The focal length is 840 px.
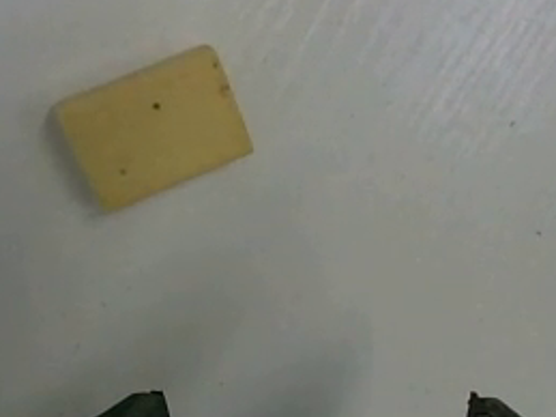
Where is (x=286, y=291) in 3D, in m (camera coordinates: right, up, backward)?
(0.002, -0.019, -0.191)

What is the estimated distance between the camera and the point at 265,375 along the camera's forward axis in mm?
195

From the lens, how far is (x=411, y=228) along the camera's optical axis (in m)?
0.195

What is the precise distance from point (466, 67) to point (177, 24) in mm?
64

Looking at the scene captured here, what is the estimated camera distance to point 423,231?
19.6cm

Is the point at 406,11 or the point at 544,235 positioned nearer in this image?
the point at 406,11

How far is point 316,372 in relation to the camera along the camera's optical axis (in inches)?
7.80

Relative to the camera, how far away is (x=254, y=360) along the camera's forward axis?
193mm

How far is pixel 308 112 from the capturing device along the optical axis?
0.600 feet

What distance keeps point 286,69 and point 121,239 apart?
0.162 feet

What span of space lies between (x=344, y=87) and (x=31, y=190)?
68mm

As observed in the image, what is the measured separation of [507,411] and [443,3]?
93mm

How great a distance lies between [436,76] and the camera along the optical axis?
188 millimetres

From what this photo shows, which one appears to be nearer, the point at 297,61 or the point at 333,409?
the point at 297,61

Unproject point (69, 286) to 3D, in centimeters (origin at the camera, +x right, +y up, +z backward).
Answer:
(-4.3, -1.7, -17.9)

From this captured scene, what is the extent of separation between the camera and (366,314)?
198 mm

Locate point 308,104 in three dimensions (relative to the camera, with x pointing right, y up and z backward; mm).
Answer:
(7, 22, -182)

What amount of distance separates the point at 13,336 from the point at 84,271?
0.066ft

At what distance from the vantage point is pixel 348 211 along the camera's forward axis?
190 mm

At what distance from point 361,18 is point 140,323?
80 millimetres

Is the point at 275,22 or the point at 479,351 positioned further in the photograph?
the point at 479,351
